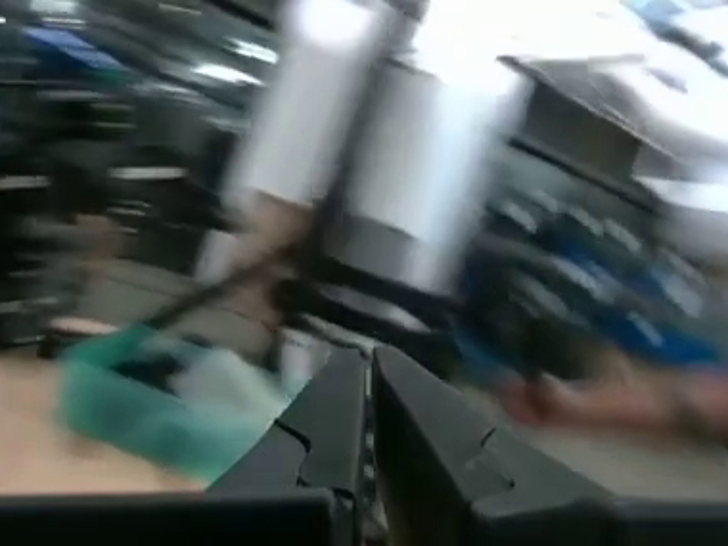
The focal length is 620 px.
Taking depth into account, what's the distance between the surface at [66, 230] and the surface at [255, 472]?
Roughly 71.4 centimeters.
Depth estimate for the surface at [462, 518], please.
About 6.2 centimeters.
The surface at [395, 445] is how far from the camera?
Roughly 8.6 centimeters.
